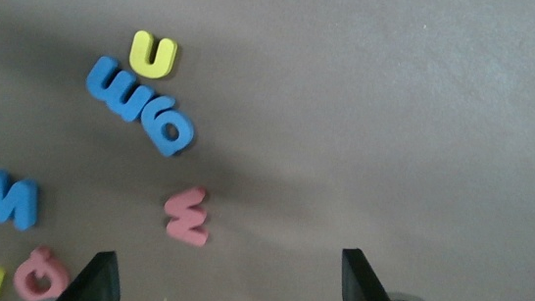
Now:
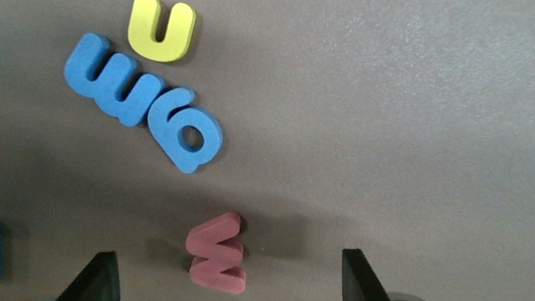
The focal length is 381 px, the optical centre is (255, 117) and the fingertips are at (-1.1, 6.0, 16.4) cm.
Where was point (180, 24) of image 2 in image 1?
[165, 53]
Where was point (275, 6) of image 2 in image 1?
[243, 34]
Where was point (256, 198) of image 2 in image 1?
[217, 176]
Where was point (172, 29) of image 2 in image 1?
[160, 56]
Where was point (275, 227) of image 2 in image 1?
[232, 198]
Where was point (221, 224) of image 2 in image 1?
[190, 194]
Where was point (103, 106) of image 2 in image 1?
[111, 106]
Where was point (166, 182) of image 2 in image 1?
[151, 161]
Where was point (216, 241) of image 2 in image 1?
[186, 206]
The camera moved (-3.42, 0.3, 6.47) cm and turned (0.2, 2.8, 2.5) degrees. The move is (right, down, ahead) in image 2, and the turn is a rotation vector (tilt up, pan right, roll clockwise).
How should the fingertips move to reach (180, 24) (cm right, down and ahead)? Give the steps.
In image 1: (165, 53)
Lens distortion: small
With the camera's turn undone = (165, 53) rotated by (-0.2, -2.8, -2.5) degrees = (142, 58)
Shift in x = 142 − 180 = -38 px
Pixels from centre = 142 − 255 = -113 px
Depth = (focal length × move right − pixels from centre × move ahead) / shift = (381 × (-3.42) − (-113) × 6.47) / (-38) = (-1303.02 − (-731.11)) / (-38) = -571.91 / (-38) = 15.1 cm
Right of the camera = (x − centre x) × depth / focal length = (180 − 255) × 15.1 / 381 = -3.0 cm
Down from the camera = (y − centre y) × depth / focal length = (24 − 117) × 15.1 / 381 = -3.7 cm
Offset = (right, down, depth) − fingertips = (-3.0, -3.7, 15.1) − (-1.1, 6.0, 16.4) = (-1.9, -9.7, -1.3) cm
Between the fingers? no
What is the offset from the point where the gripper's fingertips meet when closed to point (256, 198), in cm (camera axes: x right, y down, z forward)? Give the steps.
In image 1: (217, 176)
Lens distortion: small
With the camera's turn undone = (217, 176) rotated by (-0.2, -2.8, -2.5) degrees = (201, 180)
Shift in x = 201 − 256 = -55 px
Pixels from centre = 201 − 255 = -54 px
Depth = (focal length × move right − pixels from centre × move ahead) / shift = (381 × (-3.42) − (-54) × 6.47) / (-55) = (-1303.02 − (-349.38)) / (-55) = -953.64 / (-55) = 17.3 cm
Right of the camera = (x − centre x) × depth / focal length = (256 − 255) × 17.3 / 381 = 0.0 cm
Down from the camera = (y − centre y) × depth / focal length = (198 − 117) × 17.3 / 381 = 3.7 cm
Offset = (right, down, depth) − fingertips = (0.0, 3.7, 17.3) − (-1.1, 6.0, 16.4) = (1.1, -2.3, 0.9) cm
Between the fingers? no
